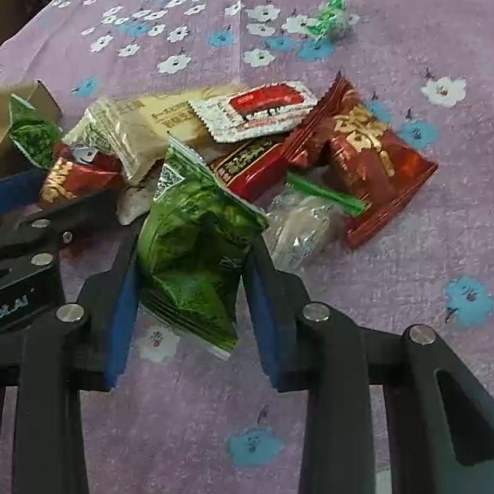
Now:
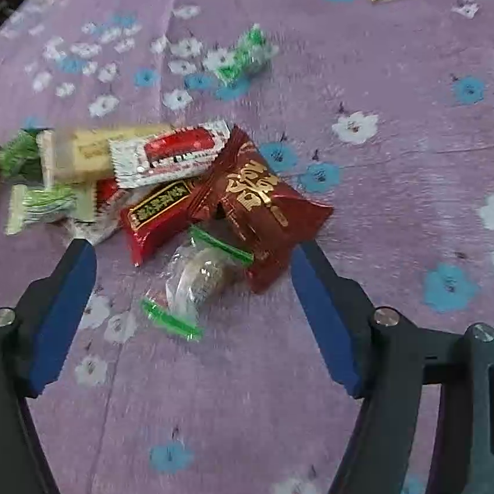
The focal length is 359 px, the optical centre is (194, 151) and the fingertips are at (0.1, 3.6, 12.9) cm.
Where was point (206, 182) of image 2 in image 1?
[305, 128]
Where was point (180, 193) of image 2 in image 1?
[270, 143]
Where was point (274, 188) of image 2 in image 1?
[383, 134]
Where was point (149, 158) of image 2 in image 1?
[240, 112]
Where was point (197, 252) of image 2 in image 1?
[300, 200]
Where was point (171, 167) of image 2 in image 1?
[266, 120]
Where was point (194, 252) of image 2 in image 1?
[297, 201]
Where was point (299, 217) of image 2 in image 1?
[406, 167]
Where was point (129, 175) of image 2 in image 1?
[222, 130]
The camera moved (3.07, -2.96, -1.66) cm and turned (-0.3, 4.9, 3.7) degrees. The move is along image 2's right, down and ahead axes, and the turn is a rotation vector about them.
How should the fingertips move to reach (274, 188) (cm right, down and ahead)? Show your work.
In image 1: (383, 134)
Lens distortion: too large to triangulate
Depth by eye: about 15.7 cm
Right of the camera = (x - centre x) * depth / focal length = (274 - 194) * 15.7 / 359 = 3.5 cm
Down from the camera = (y - centre y) * depth / focal length = (188 - 151) * 15.7 / 359 = 1.6 cm
Offset = (right, down, depth) - fingertips = (3.5, 1.6, 15.7) - (0.1, 3.6, 12.9) = (3.4, -2.0, 2.8) cm
Would closing now pinch that exact spot? no
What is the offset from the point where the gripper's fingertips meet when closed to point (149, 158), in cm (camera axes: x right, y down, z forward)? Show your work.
In image 1: (240, 112)
Lens distortion: small
Corrected for the turn = (240, 112) rotated by (0.3, -4.9, -3.7) degrees = (206, 108)
Parallax in x = 206 - 149 = 57 px
Pixels from centre = 206 - 194 = 12 px
Depth = (focal length * move right - pixels from centre * move ahead) / parallax = (359 * 3.07 - 12 * (-1.66)) / 57 = (1102.13 - (-19.92)) / 57 = 1122.05 / 57 = 19.7 cm
Right of the camera = (x - centre x) * depth / focal length = (149 - 194) * 19.7 / 359 = -2.5 cm
Down from the camera = (y - centre y) * depth / focal length = (158 - 151) * 19.7 / 359 = 0.4 cm
Offset = (right, down, depth) - fingertips = (-2.5, 0.4, 19.7) - (0.1, 3.6, 12.9) = (-2.6, -3.2, 6.8) cm
Would closing now pinch that exact spot? no
